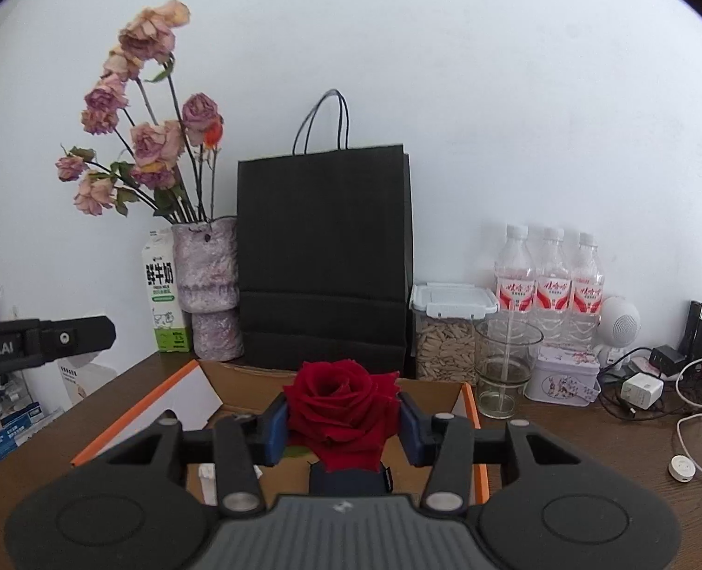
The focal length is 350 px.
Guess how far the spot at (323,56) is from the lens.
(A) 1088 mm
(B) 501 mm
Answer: (B) 501 mm
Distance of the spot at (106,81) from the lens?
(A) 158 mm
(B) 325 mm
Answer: (B) 325 mm
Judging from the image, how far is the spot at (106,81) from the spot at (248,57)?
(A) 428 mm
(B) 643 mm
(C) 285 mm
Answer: (C) 285 mm
